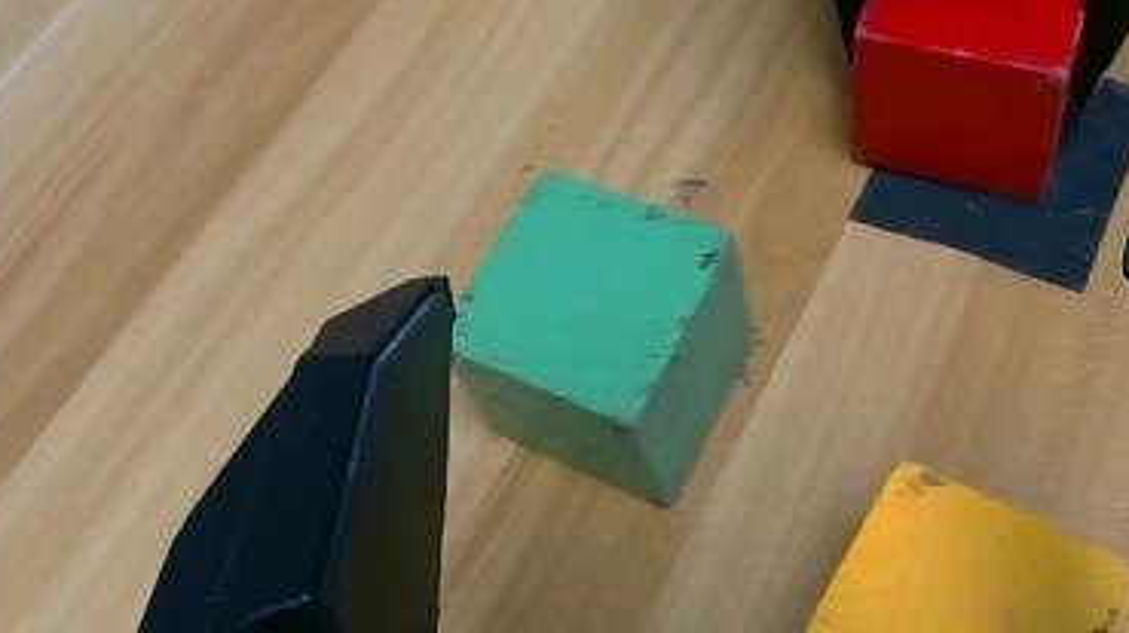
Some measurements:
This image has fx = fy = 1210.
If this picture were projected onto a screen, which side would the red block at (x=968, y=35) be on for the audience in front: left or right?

right

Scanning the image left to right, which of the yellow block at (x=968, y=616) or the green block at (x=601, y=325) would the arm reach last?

the yellow block

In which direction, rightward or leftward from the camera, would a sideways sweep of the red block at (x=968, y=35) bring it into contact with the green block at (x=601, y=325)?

leftward

